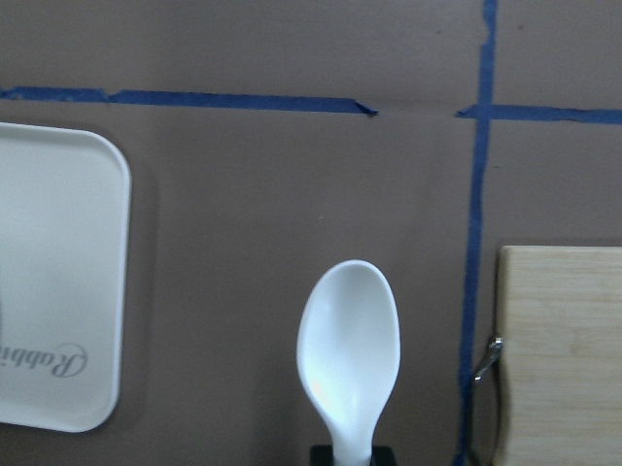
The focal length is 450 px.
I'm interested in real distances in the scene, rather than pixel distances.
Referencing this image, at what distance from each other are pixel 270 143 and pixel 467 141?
5.46 inches

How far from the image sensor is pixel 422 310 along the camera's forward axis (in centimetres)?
32.4

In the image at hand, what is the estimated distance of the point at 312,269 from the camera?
0.33 metres

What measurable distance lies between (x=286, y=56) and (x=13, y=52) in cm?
20.1

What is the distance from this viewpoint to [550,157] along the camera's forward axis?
312 millimetres

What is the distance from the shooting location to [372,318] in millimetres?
244

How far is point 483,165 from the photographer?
1.032 feet

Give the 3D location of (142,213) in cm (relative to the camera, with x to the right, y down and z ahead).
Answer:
(-12.5, -1.4, 33.0)

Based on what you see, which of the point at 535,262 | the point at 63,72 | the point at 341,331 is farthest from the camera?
the point at 63,72

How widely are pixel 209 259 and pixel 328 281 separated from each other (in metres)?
0.12

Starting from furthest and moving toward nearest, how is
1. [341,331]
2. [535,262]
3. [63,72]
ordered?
[63,72] > [535,262] > [341,331]

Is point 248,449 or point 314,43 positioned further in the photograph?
point 248,449

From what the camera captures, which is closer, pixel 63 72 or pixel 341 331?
pixel 341 331

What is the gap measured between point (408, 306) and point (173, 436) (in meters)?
0.20

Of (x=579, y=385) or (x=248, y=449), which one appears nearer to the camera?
(x=579, y=385)

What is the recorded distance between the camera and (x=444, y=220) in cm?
31.9

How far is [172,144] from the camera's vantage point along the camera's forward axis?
1.068 ft

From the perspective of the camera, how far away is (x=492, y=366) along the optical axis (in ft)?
1.04

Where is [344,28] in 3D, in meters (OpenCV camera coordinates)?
(0.022, -0.141, 0.312)

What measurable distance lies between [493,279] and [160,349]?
9.81 inches

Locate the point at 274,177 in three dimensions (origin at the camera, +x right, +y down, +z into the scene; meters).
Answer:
(-0.027, -0.039, 0.324)

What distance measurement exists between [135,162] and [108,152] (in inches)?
0.80

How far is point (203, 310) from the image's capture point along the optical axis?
33.4 centimetres
